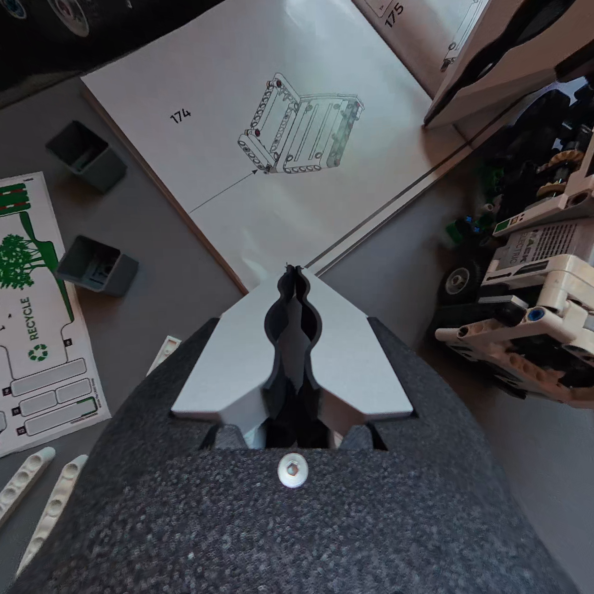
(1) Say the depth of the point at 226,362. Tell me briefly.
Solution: The point at 226,362 lies at roughly 7.8 cm from the camera.
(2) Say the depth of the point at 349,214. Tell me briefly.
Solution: The point at 349,214 lies at roughly 16.2 cm from the camera.
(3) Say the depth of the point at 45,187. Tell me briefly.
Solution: The point at 45,187 lies at roughly 14.3 cm from the camera.
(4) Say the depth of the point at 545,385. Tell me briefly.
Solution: The point at 545,385 lies at roughly 12.5 cm from the camera.
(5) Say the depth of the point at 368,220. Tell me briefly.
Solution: The point at 368,220 lies at roughly 16.3 cm from the camera.
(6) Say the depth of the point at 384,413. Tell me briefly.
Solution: The point at 384,413 lies at roughly 6.4 cm from the camera.
